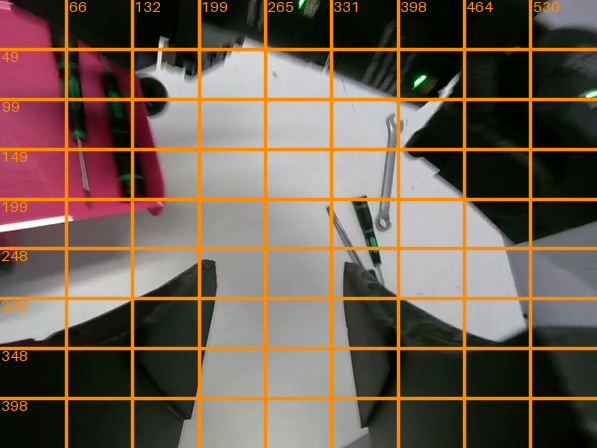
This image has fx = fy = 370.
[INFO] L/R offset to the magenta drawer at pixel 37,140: 160 mm left.
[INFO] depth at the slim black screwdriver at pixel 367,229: 501 mm.
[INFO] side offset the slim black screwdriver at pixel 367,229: 107 mm right.
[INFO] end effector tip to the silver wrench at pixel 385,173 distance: 429 mm.
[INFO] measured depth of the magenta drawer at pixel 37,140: 234 mm.
